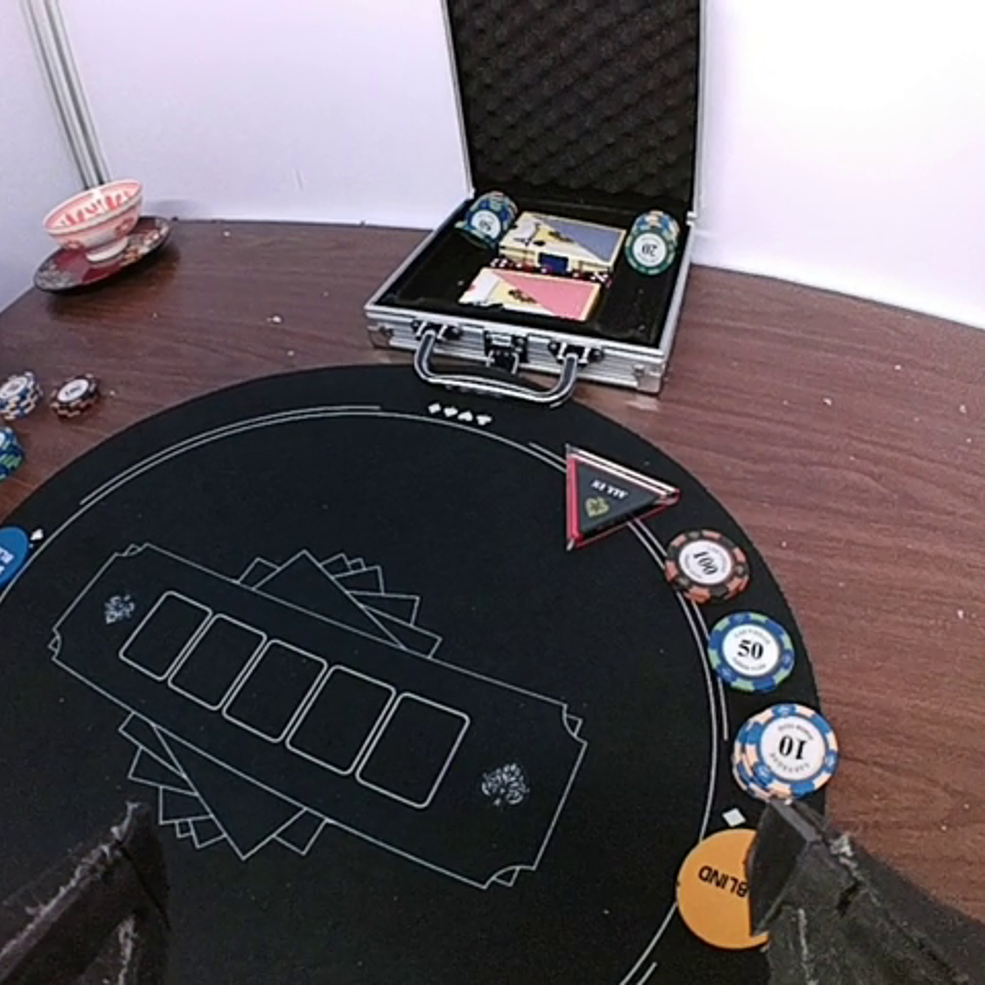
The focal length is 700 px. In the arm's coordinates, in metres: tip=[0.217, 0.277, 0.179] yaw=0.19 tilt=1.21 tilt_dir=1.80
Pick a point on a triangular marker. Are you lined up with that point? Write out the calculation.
Triangular marker: pixel (610, 493)
Going straight down, the gripper lands at: (508, 968)
Offset right in the picture ≈ 0.065 m
Offset up in the picture ≈ 0.228 m
Picture right, in the arm's axes = (cos(yaw), sin(yaw)) = (cos(0.19), sin(0.19)) = (0.982, 0.189)
Picture up, in the arm's axes = (-sin(yaw), cos(yaw)) = (-0.189, 0.982)
Move = offset right × picture right + offset up × picture up = 0.065 × (0.982, 0.189) + 0.228 × (-0.189, 0.982) = (0.021, 0.236) m
New position = tip + move = (0.217, 0.277) + (0.021, 0.236) = (0.238, 0.513) m
Length of the move = √(0.021² + 0.236²) = 0.237 m
Lined up (within 0.02 m)? 0.237 ≥ 0.02, so no
